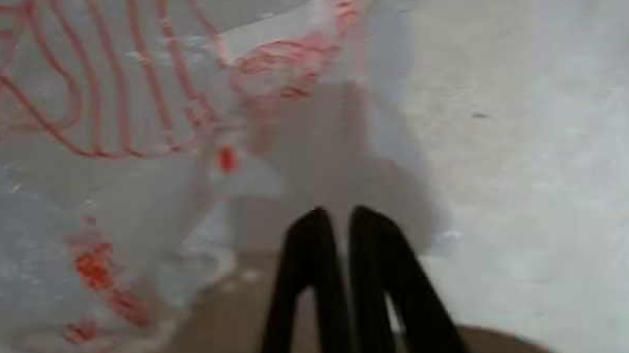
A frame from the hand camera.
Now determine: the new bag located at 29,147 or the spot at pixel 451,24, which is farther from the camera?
I'd go with the spot at pixel 451,24.
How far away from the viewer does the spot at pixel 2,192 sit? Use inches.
It's 13.7in away.
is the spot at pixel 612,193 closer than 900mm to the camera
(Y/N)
Y.
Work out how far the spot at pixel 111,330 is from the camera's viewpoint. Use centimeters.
38.8cm.
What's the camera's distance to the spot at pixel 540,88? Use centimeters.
Approximately 49.2cm.
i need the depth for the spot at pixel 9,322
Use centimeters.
Looks like 36.4cm.
